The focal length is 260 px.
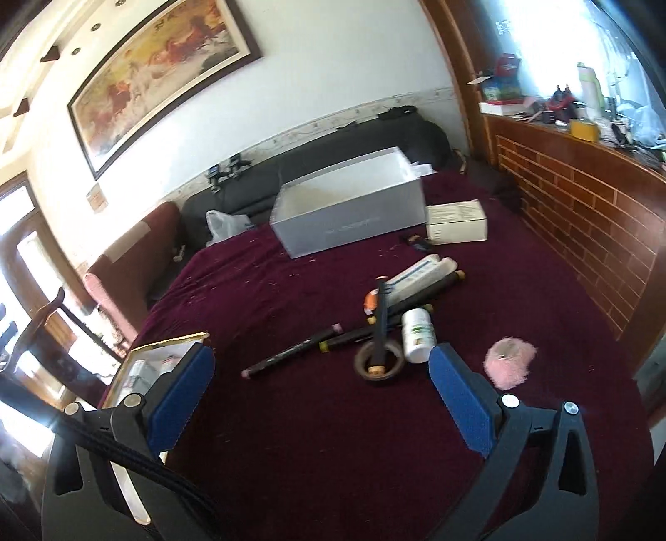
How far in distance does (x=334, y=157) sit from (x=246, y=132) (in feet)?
2.193

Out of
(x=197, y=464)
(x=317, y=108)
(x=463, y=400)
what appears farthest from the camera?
(x=317, y=108)

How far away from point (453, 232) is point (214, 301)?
496 mm

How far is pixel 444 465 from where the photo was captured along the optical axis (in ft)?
0.517

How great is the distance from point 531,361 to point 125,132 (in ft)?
8.272

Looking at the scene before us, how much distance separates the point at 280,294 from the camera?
1.505ft

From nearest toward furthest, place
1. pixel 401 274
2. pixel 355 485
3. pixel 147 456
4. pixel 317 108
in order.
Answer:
pixel 147 456 → pixel 355 485 → pixel 401 274 → pixel 317 108

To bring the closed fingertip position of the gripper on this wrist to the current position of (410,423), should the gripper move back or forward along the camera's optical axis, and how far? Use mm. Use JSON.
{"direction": "forward", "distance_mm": 77}

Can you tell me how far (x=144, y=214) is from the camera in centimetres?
186.8

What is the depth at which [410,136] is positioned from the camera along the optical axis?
1296 mm

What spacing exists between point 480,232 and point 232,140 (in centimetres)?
171.1

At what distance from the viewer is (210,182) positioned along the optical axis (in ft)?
5.282

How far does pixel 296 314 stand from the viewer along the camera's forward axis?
1.314 feet

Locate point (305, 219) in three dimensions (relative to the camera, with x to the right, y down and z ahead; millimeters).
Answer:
(-28, -99, 466)

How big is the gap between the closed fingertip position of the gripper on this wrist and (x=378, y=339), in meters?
0.162

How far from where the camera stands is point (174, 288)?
2.179 feet

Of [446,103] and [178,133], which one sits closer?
[446,103]

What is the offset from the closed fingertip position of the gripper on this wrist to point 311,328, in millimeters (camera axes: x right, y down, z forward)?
(-14, 42, 236)

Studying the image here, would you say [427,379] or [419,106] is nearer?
[427,379]

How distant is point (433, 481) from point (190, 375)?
213 mm

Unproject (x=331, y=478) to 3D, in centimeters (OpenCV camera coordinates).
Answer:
(1.1, 19.4, 18.6)

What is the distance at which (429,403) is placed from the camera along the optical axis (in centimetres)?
21.5

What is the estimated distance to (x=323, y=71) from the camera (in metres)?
1.260

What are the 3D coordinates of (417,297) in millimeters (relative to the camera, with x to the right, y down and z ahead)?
(127, 31, 319)

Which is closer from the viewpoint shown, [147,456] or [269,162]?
[147,456]

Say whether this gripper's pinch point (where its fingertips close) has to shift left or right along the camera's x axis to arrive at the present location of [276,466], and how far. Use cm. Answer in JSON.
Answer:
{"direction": "left", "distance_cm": 4.7}
